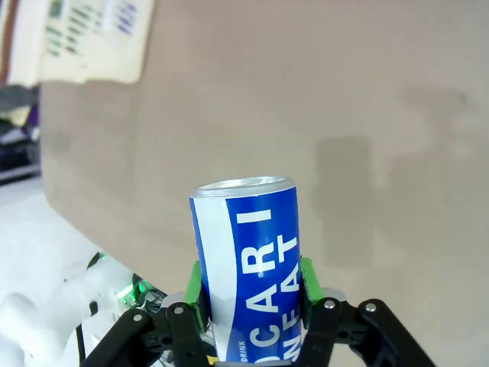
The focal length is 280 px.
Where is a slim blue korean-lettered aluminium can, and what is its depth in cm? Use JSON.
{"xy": [245, 217], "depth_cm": 10.0}
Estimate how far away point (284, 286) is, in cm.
10.8
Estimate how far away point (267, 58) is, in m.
0.272
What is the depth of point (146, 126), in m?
0.376
